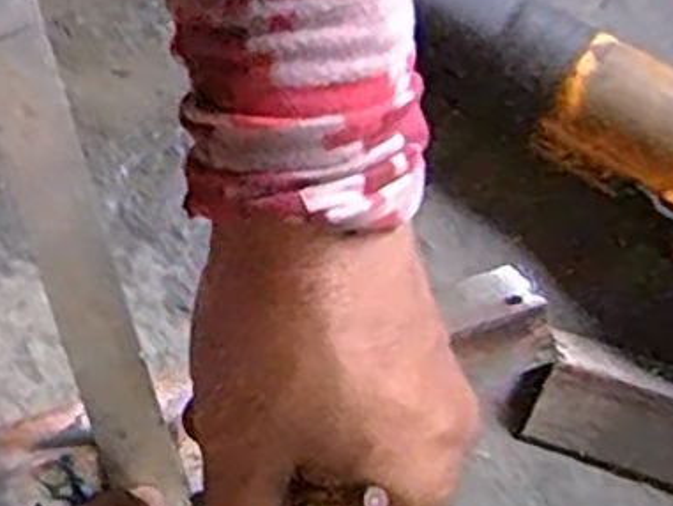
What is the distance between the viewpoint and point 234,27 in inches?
8.63

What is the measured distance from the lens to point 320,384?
0.255 meters

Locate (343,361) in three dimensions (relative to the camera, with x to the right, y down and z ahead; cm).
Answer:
(0.1, 2.6, 25.2)

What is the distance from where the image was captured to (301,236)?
234mm

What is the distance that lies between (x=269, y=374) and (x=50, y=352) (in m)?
0.219

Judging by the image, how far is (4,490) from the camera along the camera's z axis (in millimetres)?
366

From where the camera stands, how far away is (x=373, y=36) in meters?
0.227

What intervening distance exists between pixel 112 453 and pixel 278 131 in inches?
7.46

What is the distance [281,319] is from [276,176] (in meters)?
0.037

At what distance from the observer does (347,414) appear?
0.849ft

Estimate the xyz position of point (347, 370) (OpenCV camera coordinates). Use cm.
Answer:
(0.2, 2.8, 25.3)

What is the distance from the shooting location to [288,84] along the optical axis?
0.730ft

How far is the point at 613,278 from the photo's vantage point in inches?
20.53

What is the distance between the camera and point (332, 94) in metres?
0.227

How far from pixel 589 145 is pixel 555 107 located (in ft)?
0.073

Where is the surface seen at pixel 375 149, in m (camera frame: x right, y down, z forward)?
(0.008, -0.023, 0.235)

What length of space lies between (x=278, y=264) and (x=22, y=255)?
26.0 cm
